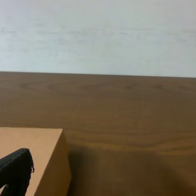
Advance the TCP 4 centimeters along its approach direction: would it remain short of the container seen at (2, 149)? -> Yes
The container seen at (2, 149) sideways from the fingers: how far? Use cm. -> 12.9 centimeters to the left
